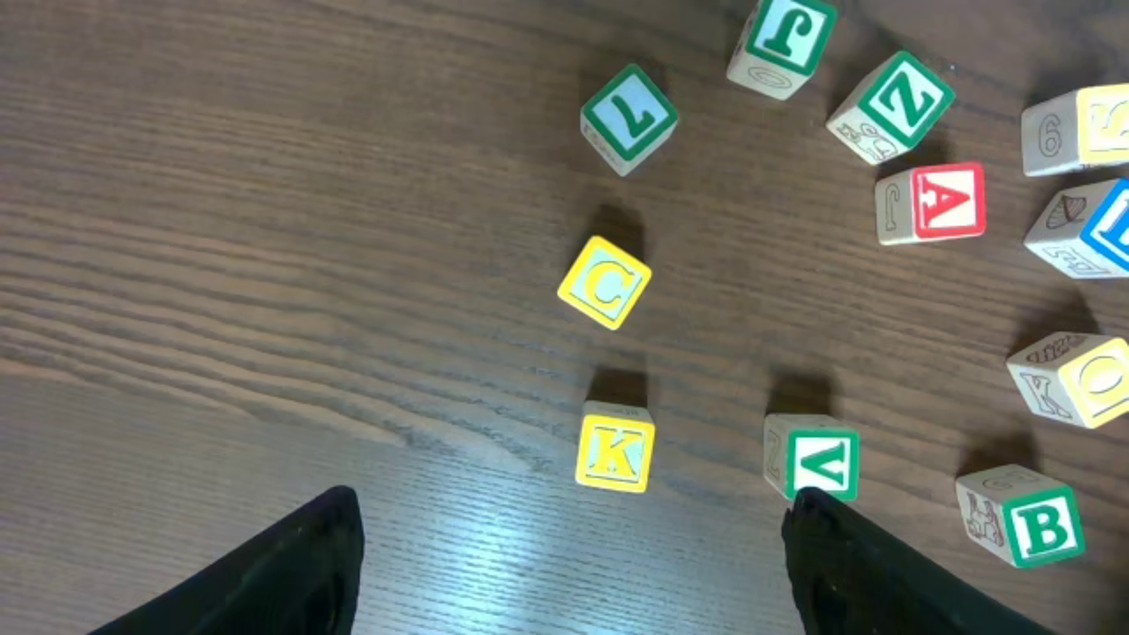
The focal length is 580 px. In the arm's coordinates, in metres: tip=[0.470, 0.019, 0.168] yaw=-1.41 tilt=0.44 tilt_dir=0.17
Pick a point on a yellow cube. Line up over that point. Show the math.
Yellow cube: at (609, 276)
Where the gripper would land: (568, 384)
Gap right in the picture ≈ 0.017 m
Gap up in the picture ≈ 0.049 m
Picture right, in the arm's axes = (cos(yaw), sin(yaw)) = (cos(-1.41), sin(-1.41)) = (0.160, -0.987)
Picture up, in the arm's axes = (-sin(yaw), cos(yaw)) = (0.987, 0.160)
Move = gap right × picture right + gap up × picture up = 0.017 × (0.160, -0.987) + 0.049 × (0.987, 0.160) = (0.051, -0.009) m
Goal = tip + move = (0.470, 0.019) + (0.051, -0.009) = (0.521, 0.010) m
Distance to move = √(0.051² + (-0.009)²) = 0.052 m
Lined up before the move (within 0.02 m)? 0.052 ≥ 0.02, so no
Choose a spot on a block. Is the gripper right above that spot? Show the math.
Block: at (1020, 517)
Where the gripper would land: (568, 384)
Gap right in the picture ≈ 0.189 m
Gap up in the picture ≈ -0.051 m
Picture right, in the arm's axes = (cos(yaw), sin(yaw)) = (cos(-1.41), sin(-1.41)) = (0.160, -0.987)
Picture up, in the arm's axes = (-sin(yaw), cos(yaw)) = (0.987, 0.160)
Move = gap right × picture right + gap up × picture up = 0.189 × (0.160, -0.987) + (-0.051) × (0.987, 0.160) = (-0.020, -0.195) m
Goal = tip + move = (0.470, 0.019) + (-0.020, -0.195) = (0.450, -0.176) m
Distance to move = √((-0.020)² + (-0.195)²) = 0.196 m
Lined up (within 0.02 m)? 0.196 ≥ 0.02, so no
